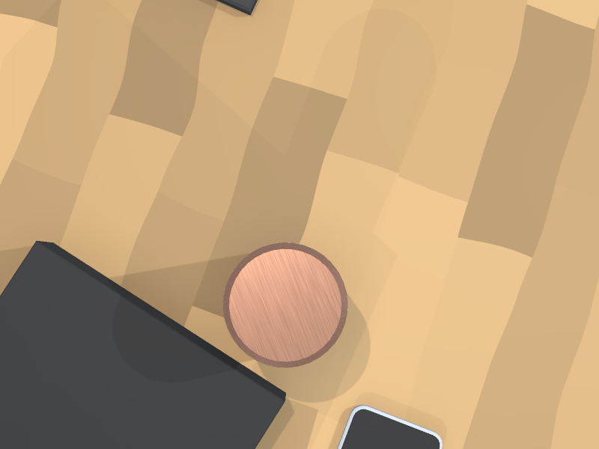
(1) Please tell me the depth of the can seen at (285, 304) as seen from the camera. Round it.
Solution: 48 cm
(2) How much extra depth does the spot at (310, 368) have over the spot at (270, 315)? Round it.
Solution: 11 cm
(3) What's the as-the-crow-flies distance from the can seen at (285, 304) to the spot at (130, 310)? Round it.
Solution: 13 cm
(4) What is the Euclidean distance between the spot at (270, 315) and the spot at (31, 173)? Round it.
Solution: 23 cm
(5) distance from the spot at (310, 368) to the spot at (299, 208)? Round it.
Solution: 12 cm
